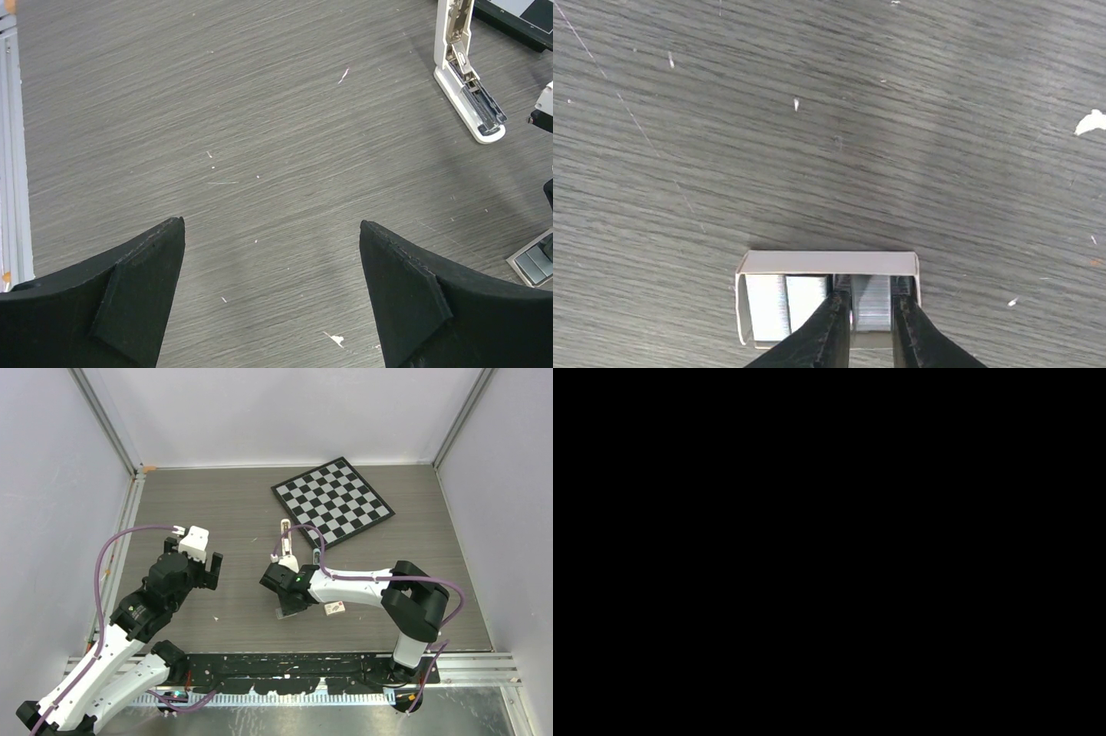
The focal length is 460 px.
Question: On which side, left or right, of the fingers is the small open tray located at (827, 262)?
Answer: left

